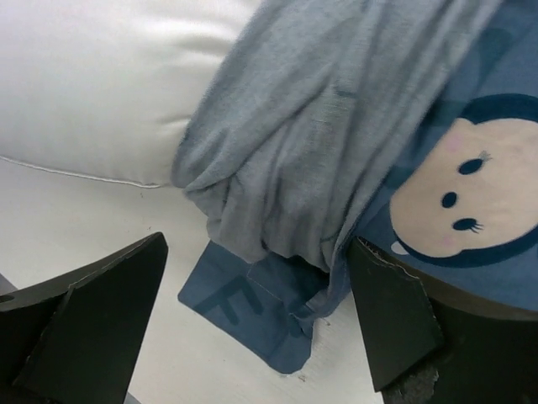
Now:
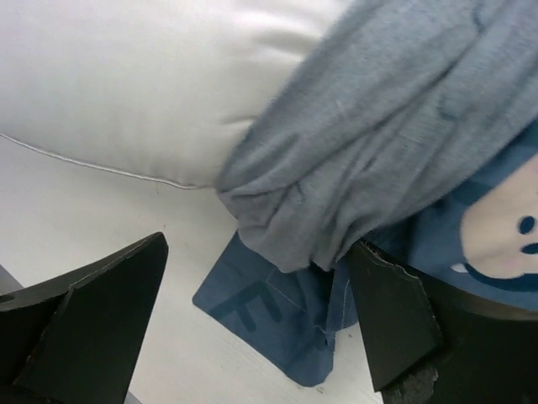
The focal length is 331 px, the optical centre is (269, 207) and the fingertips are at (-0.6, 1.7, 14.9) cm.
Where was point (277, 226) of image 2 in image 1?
[227, 217]
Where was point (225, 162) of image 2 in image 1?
[174, 160]
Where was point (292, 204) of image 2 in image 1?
[234, 196]
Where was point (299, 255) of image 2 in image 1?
[252, 244]
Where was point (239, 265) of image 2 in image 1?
[221, 261]
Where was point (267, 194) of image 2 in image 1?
[212, 187]
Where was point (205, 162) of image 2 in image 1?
[155, 161]
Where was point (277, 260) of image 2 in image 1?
[236, 250]
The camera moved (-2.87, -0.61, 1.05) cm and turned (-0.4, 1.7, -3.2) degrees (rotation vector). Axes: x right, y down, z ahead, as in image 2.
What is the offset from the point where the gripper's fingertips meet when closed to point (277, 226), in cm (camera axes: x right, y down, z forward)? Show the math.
Match in image 1: (227, 217)
Lens distortion: small
Corrected for the turn = (227, 217) rotated by (0.4, -1.7, 3.2) degrees = (217, 212)
Parallax in x = 217 - 277 = -60 px
Pixels from centre = 217 - 269 = -52 px
Depth = (focal length * move right - pixels from centre * move ahead) / parallax = (331 * (-2.87) - (-52) * 1.05) / (-60) = (-949.97 - (-54.6)) / (-60) = -895.37 / (-60) = 14.9 cm
Right of the camera = (x - centre x) * depth / focal length = (277 - 269) * 14.9 / 331 = 0.4 cm
Down from the camera = (y - centre y) * depth / focal length = (226 - 207) * 14.9 / 331 = 0.9 cm
Offset = (right, down, depth) - fingertips = (0.4, 0.9, 14.9) - (-0.6, 1.7, 14.9) = (1.0, -0.8, 0.0) cm
Would the fingertips close on that exact spot? maybe
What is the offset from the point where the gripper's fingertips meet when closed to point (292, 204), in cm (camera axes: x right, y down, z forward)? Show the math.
Match in image 1: (234, 196)
Lens distortion: small
Corrected for the turn = (234, 196) rotated by (0.4, -1.7, 3.2) degrees = (225, 191)
Parallax in x = 225 - 292 = -67 px
Pixels from centre = 225 - 269 = -44 px
Depth = (focal length * move right - pixels from centre * move ahead) / parallax = (331 * (-2.87) - (-44) * 1.05) / (-67) = (-949.97 - (-46.2)) / (-67) = -903.77 / (-67) = 13.5 cm
Right of the camera = (x - centre x) * depth / focal length = (292 - 269) * 13.5 / 331 = 0.9 cm
Down from the camera = (y - centre y) * depth / focal length = (204 - 207) * 13.5 / 331 = -0.1 cm
Offset = (right, down, depth) - fingertips = (0.9, -0.1, 13.5) - (-0.6, 1.7, 14.9) = (1.5, -1.8, -1.4) cm
Would the fingertips close on that exact spot? no
